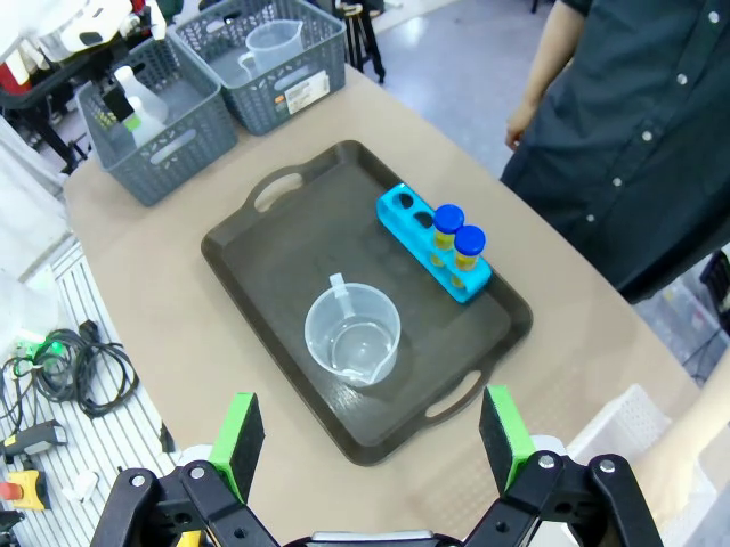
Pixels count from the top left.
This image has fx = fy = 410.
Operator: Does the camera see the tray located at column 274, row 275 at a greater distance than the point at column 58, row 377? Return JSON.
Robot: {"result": false}
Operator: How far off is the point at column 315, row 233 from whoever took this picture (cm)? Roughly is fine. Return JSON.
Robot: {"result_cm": 58}
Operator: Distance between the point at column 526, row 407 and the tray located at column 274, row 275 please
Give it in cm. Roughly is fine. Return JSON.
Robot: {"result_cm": 37}
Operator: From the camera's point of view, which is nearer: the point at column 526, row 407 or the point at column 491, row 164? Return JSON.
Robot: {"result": "point at column 526, row 407"}
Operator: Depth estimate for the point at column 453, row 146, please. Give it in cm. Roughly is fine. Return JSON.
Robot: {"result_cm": 63}
